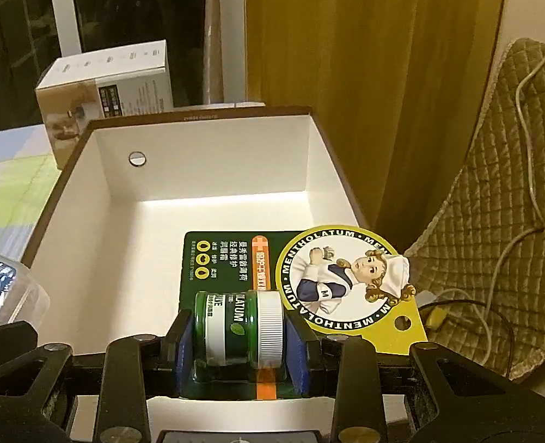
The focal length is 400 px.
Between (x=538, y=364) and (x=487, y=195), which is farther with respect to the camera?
(x=487, y=195)

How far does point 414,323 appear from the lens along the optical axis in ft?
0.531

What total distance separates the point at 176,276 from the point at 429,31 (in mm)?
620

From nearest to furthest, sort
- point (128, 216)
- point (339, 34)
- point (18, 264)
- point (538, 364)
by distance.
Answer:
point (18, 264) < point (128, 216) < point (538, 364) < point (339, 34)

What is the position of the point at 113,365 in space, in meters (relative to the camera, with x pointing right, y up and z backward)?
(-0.034, -0.032, -0.080)

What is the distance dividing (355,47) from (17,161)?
603 mm

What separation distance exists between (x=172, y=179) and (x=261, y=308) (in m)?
0.356

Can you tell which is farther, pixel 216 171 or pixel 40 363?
pixel 216 171

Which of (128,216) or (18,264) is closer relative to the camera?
(18,264)

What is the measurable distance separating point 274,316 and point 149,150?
1.148 feet

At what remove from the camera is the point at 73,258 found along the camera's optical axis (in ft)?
1.112

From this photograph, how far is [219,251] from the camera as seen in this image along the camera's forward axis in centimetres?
18.5

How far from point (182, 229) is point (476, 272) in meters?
0.564

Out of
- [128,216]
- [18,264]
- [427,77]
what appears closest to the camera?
[18,264]

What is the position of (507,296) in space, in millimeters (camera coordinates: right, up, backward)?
(409, -128, -614)

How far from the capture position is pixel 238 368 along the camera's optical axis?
13.8 cm

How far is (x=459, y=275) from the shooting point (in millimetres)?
763

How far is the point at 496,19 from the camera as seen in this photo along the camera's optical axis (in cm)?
64.8

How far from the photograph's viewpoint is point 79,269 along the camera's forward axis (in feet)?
1.141

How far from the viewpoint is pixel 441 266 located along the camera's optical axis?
820mm

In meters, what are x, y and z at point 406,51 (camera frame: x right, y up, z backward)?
(0.252, 0.311, -0.678)

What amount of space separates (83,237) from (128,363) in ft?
1.056

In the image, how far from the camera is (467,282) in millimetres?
734
